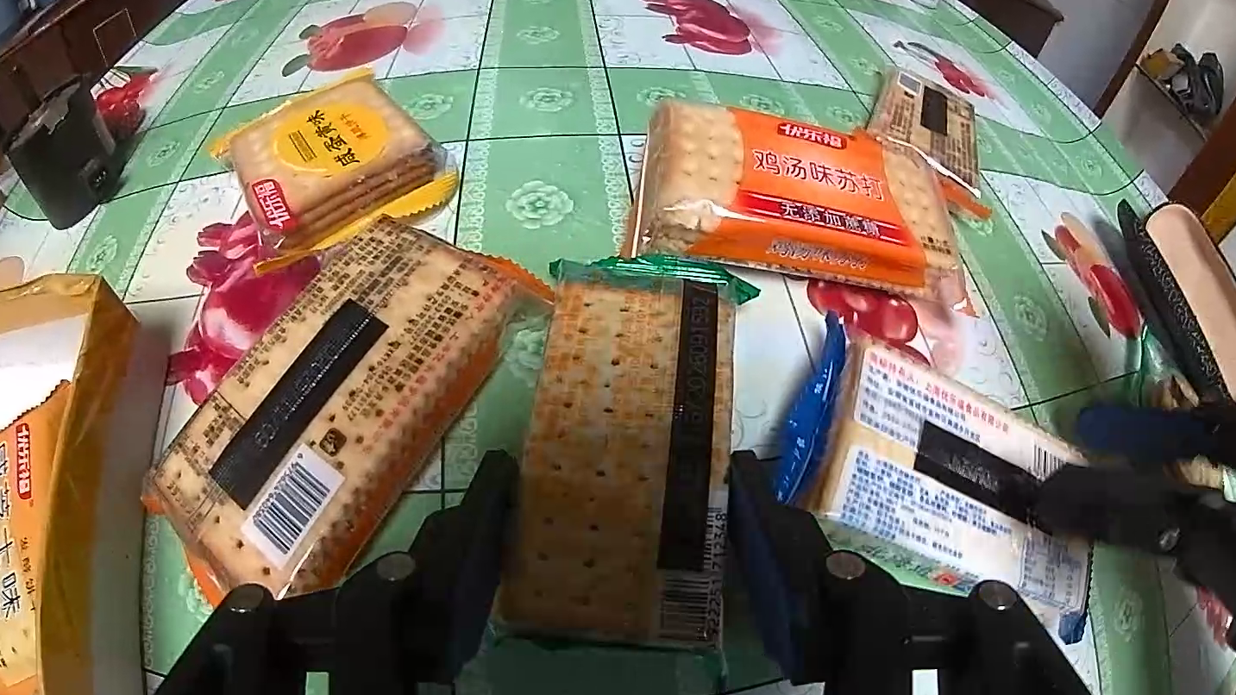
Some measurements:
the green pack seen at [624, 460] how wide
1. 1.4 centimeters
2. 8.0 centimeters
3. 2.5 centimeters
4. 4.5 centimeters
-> 4
